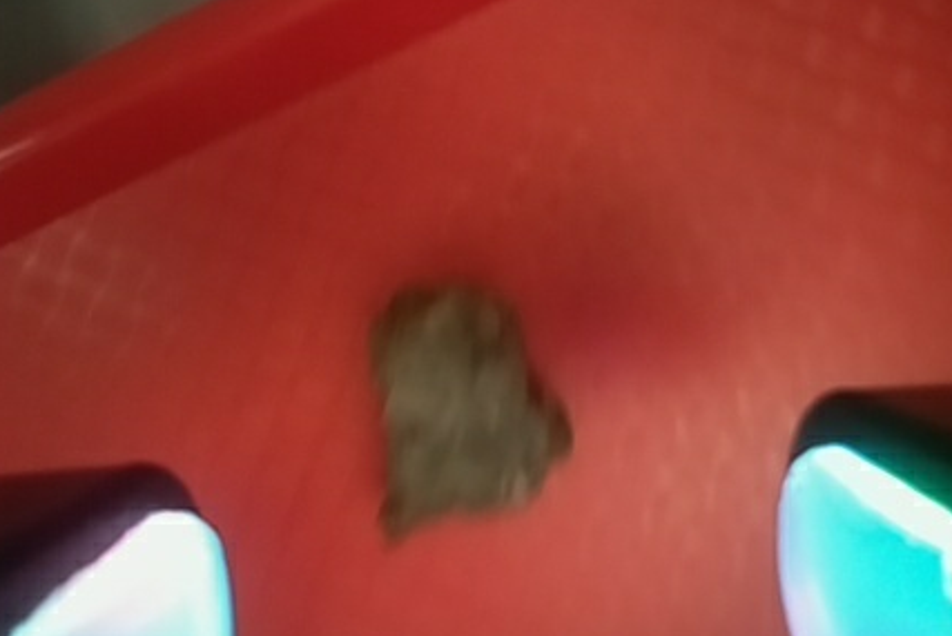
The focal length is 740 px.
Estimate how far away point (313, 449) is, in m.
0.131
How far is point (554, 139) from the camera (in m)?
0.131
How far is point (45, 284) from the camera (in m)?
0.135
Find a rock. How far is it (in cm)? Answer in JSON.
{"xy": [467, 407], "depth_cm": 12.7}
